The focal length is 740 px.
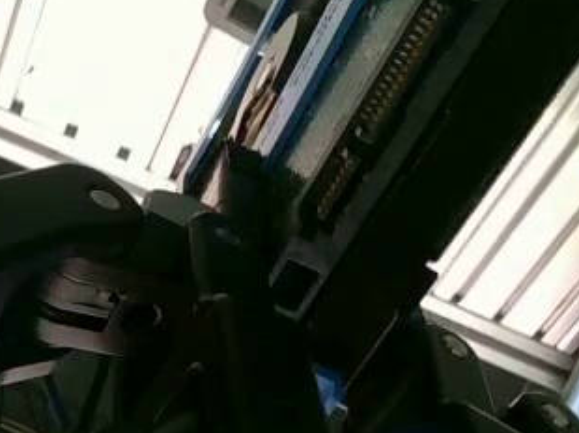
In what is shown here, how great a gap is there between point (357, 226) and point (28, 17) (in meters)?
0.43

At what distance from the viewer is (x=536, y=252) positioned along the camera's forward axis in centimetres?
57.2

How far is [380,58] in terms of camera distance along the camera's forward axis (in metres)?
0.12

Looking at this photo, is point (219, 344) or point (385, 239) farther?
point (385, 239)

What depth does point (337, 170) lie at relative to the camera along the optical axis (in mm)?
123

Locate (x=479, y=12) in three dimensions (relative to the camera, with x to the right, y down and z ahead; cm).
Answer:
(2.7, -3.0, 11.1)

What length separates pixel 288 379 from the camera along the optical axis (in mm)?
88

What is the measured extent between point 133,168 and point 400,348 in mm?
434

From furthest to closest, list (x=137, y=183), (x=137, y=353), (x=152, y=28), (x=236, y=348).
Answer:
(x=137, y=183), (x=152, y=28), (x=137, y=353), (x=236, y=348)

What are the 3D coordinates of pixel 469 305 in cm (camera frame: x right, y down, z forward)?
(14.3, 7.1, 59.4)

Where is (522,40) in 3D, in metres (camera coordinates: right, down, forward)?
(0.034, -0.026, 0.111)

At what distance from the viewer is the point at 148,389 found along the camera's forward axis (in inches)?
4.05

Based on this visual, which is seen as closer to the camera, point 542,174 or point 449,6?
point 449,6

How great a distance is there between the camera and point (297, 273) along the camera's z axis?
12.8 centimetres

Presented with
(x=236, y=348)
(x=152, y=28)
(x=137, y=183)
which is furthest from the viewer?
(x=137, y=183)

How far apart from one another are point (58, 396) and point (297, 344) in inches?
65.65

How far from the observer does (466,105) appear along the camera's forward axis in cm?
11.5

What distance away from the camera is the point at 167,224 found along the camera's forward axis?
0.384 feet

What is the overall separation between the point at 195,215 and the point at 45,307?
0.095 feet

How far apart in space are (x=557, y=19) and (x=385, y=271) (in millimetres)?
46

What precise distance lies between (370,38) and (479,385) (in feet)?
0.20

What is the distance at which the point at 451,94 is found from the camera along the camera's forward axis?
0.376 feet

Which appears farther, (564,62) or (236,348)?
(564,62)
